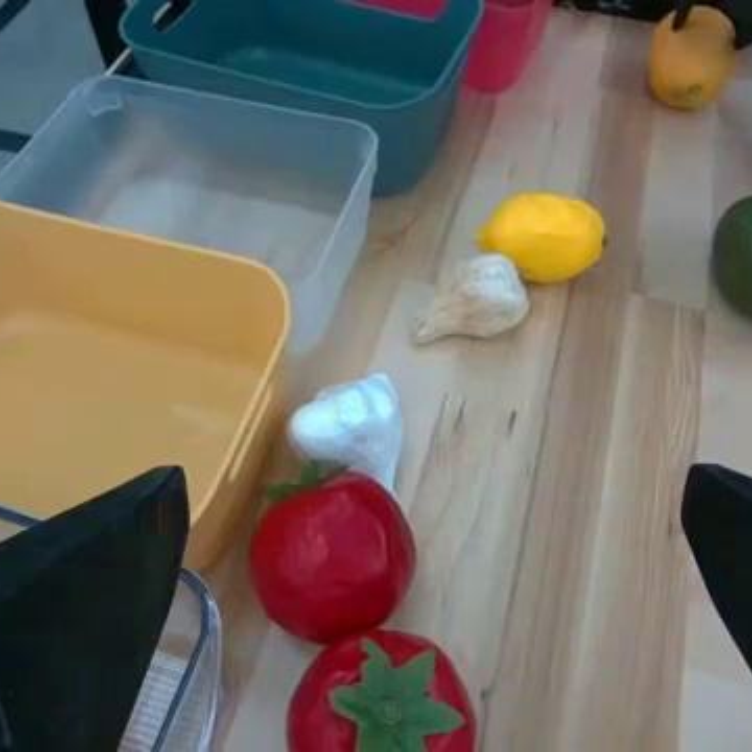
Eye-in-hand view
Prompt: After a quarter turn counterclockwise, is the lemon at x=546, y=228 above or below the red tomato at x=333, y=542?
Response: above

Prompt: Does `assert z(the red tomato at x=333, y=542) <= z(the lemon at x=546, y=228)` pass, with z the distance along the camera's optical axis?
Response: yes

Prompt: If the robot turned its wrist camera as little as possible so that the lemon at x=546, y=228 just slipped out of view, would it turn left or right?
Response: left

Prompt: Reading the photo row by row from the top, which of the lemon at x=546, y=228 or the red tomato at x=333, y=542 would you reach first?
Response: the lemon

